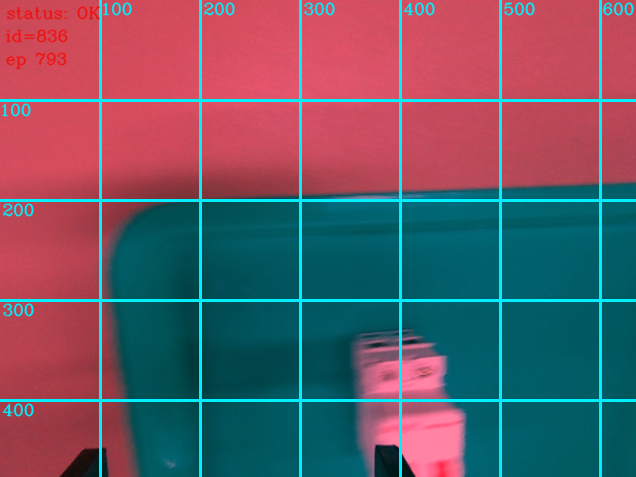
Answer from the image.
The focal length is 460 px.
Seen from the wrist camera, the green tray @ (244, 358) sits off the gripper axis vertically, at 0.8 cm up.
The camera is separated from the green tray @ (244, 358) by 26.1 cm.
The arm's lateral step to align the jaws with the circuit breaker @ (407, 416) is 7.1 cm right.
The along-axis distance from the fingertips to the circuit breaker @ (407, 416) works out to 3.9 cm.
